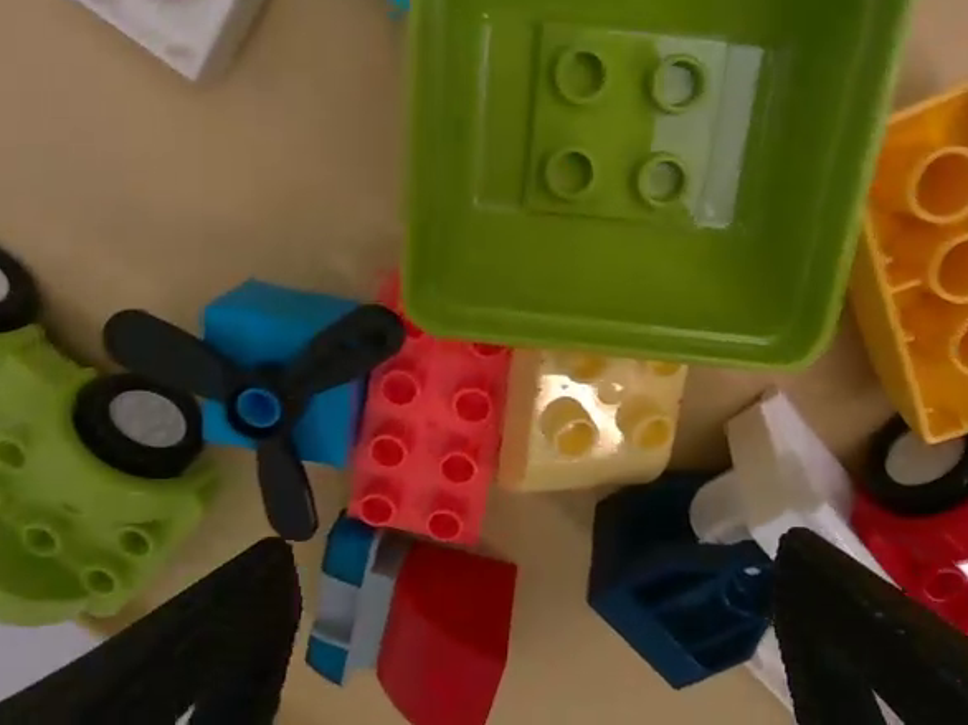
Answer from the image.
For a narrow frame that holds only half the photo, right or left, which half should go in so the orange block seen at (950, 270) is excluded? Left.
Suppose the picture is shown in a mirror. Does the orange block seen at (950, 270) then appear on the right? No.
